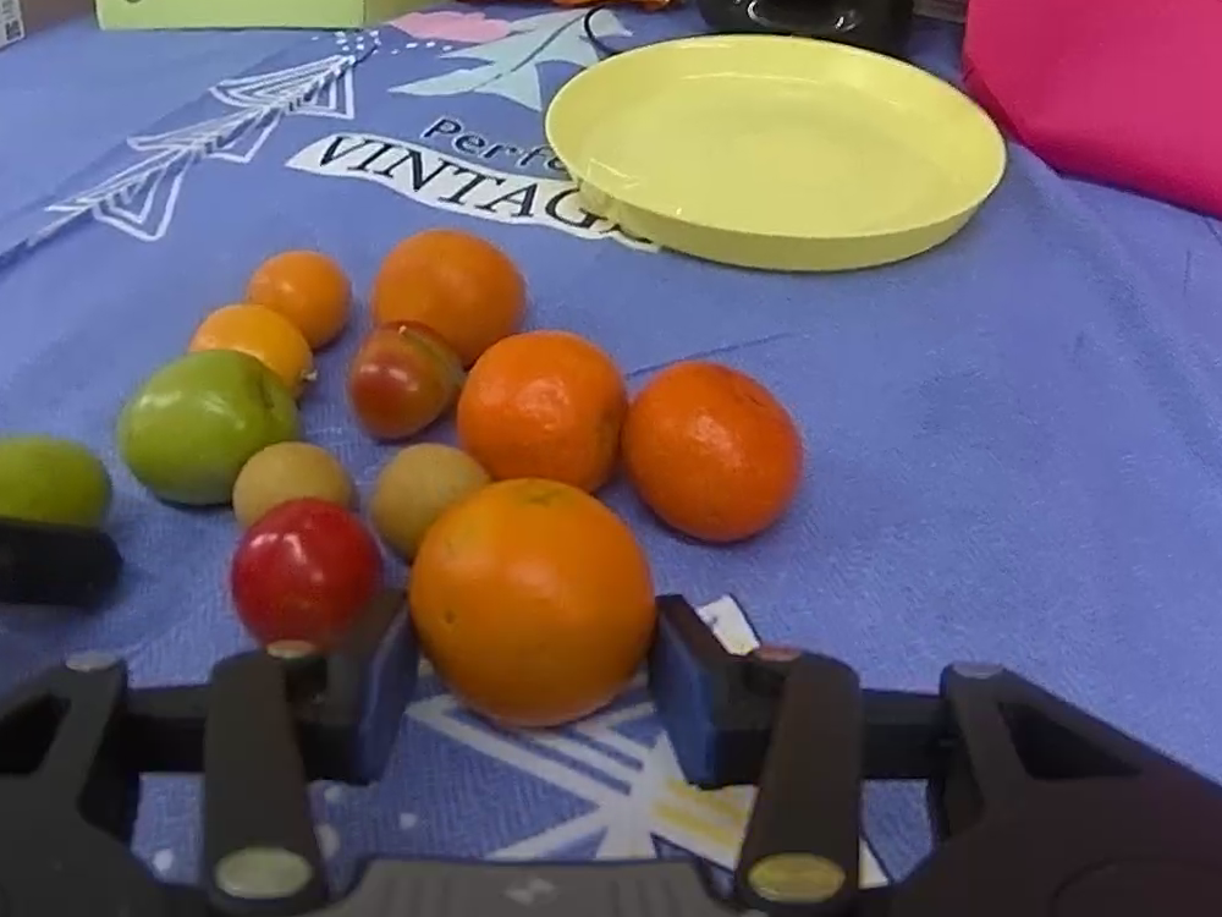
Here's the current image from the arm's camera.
Q1. Does the red-green tomato at pixel column 402, row 375 lie within pixel columns width / 2 to width?
A1. no

Q2. An arrow in the image starts at the large orange at pixel column 530, row 600 and ends at the red tomato at pixel column 306, row 571. Ignoring vertical movement, which way does it point, left or right?
A2. left

Q3. Someone behind the camera is looking at the red tomato at pixel column 306, row 571. Which way should they turn their head to see the large orange at pixel column 530, row 600, right or left?
A3. right

